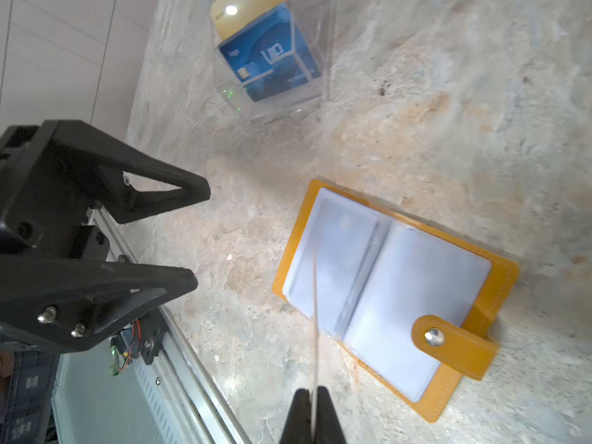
Say whether pixel (69,384) is located less than 0.4 m from the camera that shot this. True or false?

False

Depth order question: does pixel (492,434) come after pixel (149,131) going away from the camera? True or false?

False

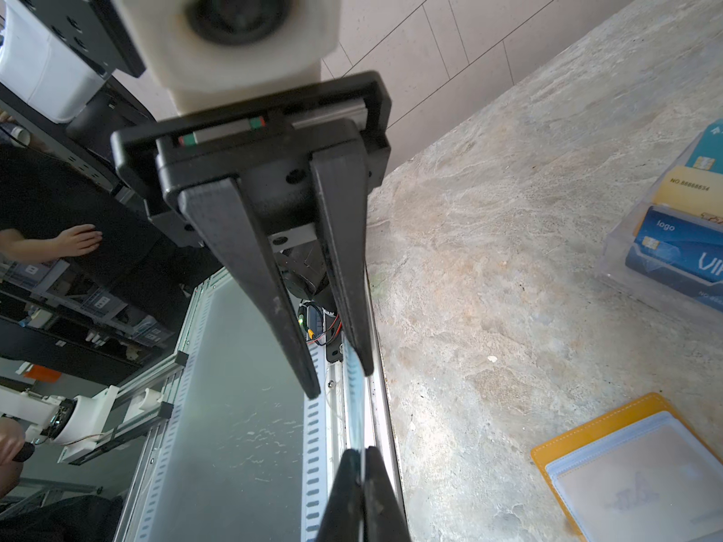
Say whether pixel (671,341) is located less than 0.1 m from the camera that shot this. True or false?

False

Depth order question: does pixel (467,161) come after pixel (182,137) going away from the camera? True or false?

True

